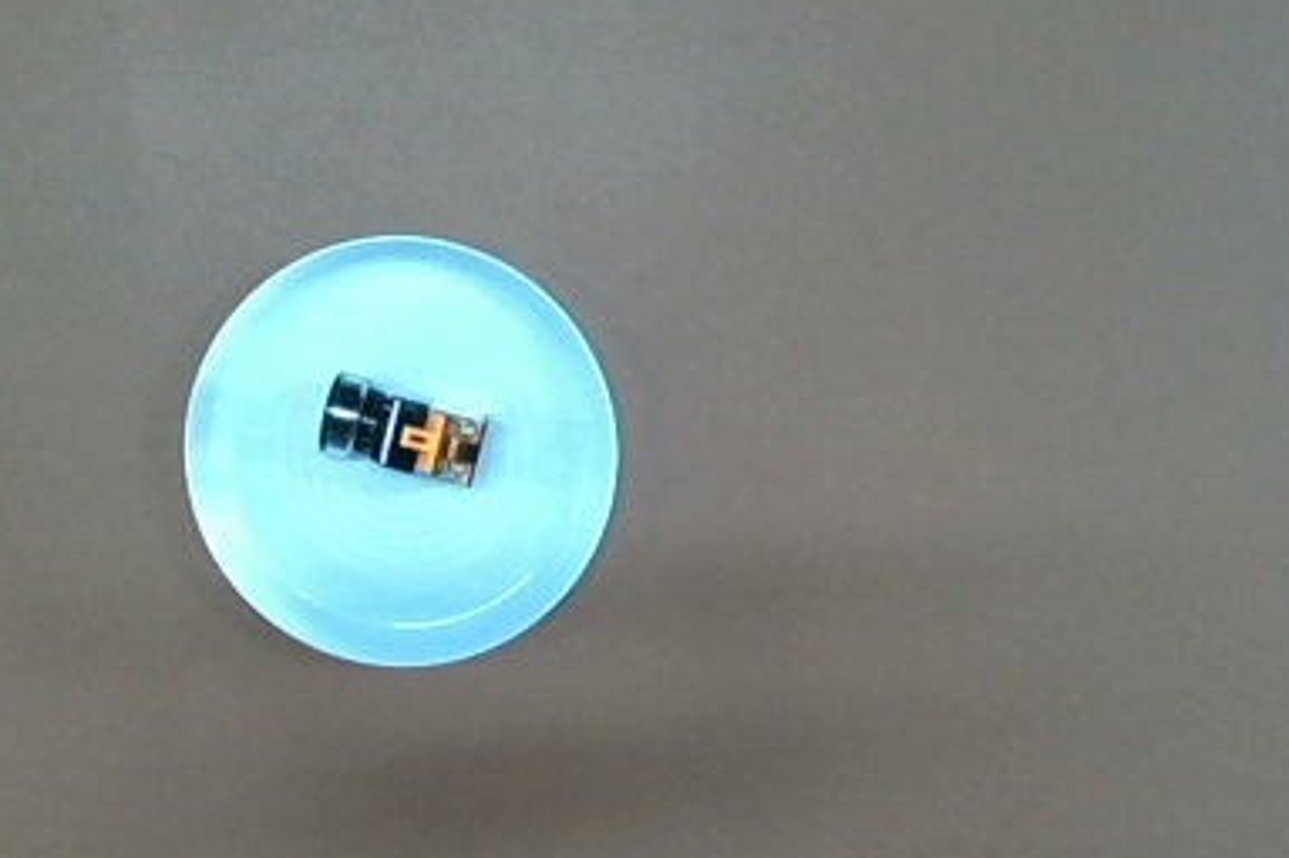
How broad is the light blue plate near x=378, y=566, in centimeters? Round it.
18
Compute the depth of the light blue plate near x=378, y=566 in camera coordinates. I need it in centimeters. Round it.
58
